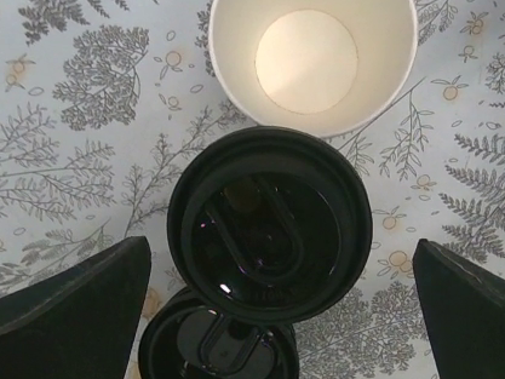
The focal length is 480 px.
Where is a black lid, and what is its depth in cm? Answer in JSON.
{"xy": [269, 218], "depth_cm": 19.5}
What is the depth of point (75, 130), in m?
0.294
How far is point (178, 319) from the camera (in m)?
0.258
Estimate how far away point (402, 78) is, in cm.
20.0
